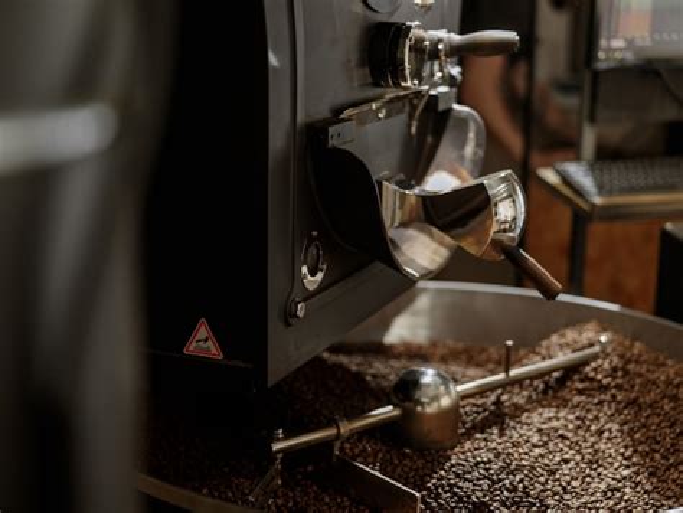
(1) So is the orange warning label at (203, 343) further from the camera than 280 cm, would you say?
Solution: no
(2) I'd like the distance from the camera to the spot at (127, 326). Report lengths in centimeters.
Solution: approx. 131.7 cm
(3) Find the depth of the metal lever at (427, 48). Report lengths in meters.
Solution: approx. 2.160 m
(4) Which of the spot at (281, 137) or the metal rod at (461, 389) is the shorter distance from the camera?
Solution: the spot at (281, 137)
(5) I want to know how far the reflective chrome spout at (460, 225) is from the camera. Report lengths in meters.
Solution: approx. 2.111 m
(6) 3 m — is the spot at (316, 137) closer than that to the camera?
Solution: yes
